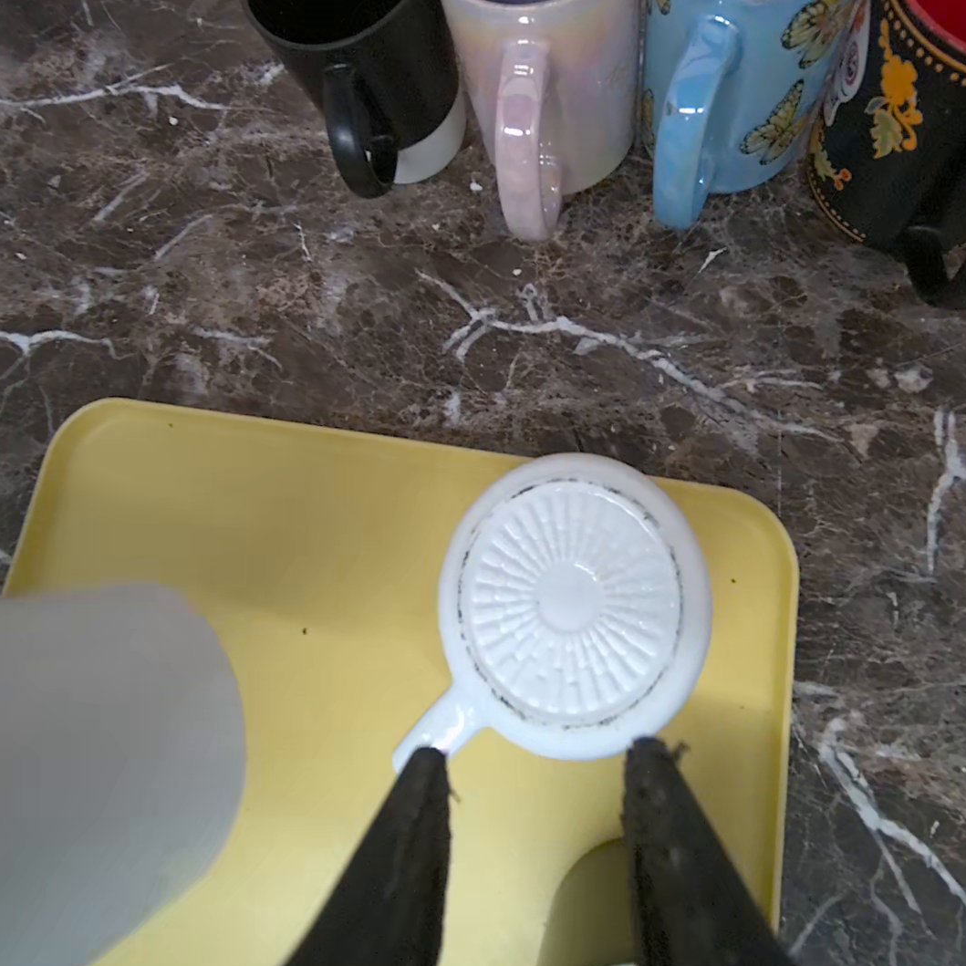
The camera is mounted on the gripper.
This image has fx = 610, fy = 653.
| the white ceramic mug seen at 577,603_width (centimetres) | 9 |
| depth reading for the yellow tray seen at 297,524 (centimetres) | 31 |
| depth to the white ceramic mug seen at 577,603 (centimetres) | 20 |
